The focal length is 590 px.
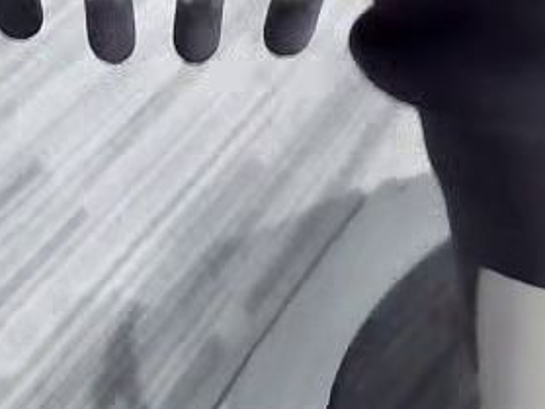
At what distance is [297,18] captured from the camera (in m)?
0.149

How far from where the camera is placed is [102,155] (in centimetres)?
66.5

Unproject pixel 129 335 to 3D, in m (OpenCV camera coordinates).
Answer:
(-0.159, 0.142, 0.656)

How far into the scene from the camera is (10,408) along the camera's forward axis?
580 millimetres

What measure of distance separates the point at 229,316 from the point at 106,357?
0.504 ft

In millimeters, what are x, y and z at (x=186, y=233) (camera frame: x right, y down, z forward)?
(-106, 34, 710)

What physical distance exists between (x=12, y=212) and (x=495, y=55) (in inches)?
24.08

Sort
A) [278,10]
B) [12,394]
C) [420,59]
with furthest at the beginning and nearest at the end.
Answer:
1. [12,394]
2. [278,10]
3. [420,59]

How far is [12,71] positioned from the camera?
2.028 feet

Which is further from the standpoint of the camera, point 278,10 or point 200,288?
point 200,288

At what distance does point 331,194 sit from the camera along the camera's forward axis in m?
0.852

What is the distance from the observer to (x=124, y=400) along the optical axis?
647 millimetres

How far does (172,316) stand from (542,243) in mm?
633

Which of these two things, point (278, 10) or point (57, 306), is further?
point (57, 306)

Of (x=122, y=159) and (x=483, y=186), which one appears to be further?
(x=122, y=159)

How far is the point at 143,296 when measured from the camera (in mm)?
668

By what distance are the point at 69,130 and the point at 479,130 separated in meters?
0.632

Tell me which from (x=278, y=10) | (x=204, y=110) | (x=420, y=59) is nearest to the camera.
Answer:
(x=420, y=59)

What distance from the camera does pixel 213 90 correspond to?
76.8 cm

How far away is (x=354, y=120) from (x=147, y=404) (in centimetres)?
50.1

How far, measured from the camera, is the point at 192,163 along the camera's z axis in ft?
2.393

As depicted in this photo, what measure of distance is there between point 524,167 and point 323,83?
83.5cm

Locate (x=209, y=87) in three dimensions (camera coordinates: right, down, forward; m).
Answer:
(-0.086, -0.155, 0.765)
